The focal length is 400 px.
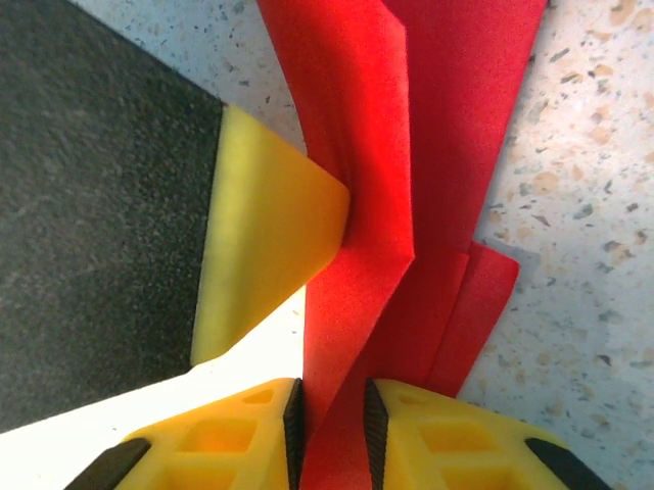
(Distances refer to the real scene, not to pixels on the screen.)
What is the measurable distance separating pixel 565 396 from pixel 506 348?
14 mm

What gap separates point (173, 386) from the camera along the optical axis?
0.396 feet

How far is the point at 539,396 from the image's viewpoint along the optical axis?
8.1 cm

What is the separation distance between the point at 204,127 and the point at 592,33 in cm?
7.6

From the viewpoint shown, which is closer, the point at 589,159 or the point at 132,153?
the point at 132,153

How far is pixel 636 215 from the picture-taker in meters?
0.073

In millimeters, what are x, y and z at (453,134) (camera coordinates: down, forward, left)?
(-23, 81, -25)

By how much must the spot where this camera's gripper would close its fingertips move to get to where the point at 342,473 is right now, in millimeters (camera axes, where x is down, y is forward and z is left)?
(18, 0, -2)

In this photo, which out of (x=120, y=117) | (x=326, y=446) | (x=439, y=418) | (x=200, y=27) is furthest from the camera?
(x=200, y=27)

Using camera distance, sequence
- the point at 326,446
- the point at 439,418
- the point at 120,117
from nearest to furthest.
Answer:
the point at 120,117 < the point at 439,418 < the point at 326,446

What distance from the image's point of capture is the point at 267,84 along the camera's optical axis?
10.5cm

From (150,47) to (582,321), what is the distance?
137 mm

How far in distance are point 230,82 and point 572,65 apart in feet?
0.270

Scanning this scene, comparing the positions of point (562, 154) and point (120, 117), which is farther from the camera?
point (562, 154)

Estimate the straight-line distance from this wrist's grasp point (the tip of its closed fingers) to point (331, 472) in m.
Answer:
0.018

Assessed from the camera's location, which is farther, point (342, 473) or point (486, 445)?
point (342, 473)

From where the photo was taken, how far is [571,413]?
7.8 centimetres

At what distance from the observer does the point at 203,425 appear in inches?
2.71

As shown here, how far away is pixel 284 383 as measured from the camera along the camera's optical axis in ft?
0.278

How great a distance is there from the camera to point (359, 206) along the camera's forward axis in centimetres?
8.0

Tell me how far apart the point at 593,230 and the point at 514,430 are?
4.1cm

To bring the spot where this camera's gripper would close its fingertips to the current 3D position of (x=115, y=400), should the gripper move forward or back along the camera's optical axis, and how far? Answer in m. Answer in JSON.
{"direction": "forward", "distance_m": 0.038}

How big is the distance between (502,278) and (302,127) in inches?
2.20

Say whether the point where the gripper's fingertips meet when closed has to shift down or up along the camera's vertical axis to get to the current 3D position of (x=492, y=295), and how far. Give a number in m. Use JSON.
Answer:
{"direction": "up", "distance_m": 0.025}

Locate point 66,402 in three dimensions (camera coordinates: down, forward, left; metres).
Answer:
(0.019, 0.049, 0.033)

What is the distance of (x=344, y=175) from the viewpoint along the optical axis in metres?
0.084

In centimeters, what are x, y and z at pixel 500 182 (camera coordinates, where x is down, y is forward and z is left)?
(-1.4, 8.3, -3.6)
